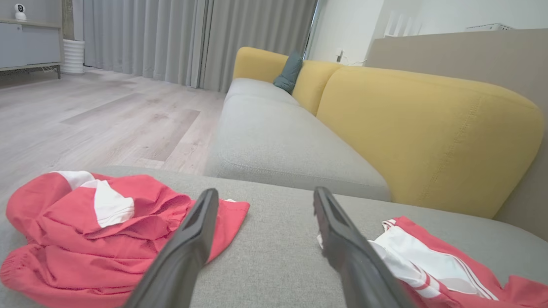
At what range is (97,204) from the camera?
0.252m

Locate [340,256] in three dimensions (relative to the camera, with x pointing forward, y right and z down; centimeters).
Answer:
(7.7, 2.2, 3.4)

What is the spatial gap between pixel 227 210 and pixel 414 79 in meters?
0.855

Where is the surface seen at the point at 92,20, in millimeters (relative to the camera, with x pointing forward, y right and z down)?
(3170, -2424, -1798)

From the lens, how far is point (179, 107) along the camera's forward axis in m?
2.373

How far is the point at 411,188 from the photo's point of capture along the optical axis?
0.736 m

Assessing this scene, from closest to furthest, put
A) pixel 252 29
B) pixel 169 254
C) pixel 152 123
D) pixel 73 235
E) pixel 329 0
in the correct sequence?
1. pixel 169 254
2. pixel 73 235
3. pixel 152 123
4. pixel 329 0
5. pixel 252 29

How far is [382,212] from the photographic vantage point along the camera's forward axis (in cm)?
47.2

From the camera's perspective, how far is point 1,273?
0.180 meters

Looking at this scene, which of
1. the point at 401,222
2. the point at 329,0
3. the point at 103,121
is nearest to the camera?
the point at 401,222

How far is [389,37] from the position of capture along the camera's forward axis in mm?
1621

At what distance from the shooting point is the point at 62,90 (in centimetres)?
201.9

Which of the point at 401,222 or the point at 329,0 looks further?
the point at 329,0

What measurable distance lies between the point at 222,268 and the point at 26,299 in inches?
7.00

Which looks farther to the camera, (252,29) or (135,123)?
(252,29)

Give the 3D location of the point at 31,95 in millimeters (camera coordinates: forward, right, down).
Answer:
(1738, -1852, -455)

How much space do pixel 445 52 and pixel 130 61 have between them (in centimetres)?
370.4

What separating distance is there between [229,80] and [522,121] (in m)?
3.454

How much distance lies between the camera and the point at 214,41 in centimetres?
346.9

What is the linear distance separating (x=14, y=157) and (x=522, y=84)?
197.7 cm

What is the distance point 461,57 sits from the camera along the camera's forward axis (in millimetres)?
1042

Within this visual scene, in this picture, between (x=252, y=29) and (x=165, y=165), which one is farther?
(x=252, y=29)

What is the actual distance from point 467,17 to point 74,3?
404.3cm
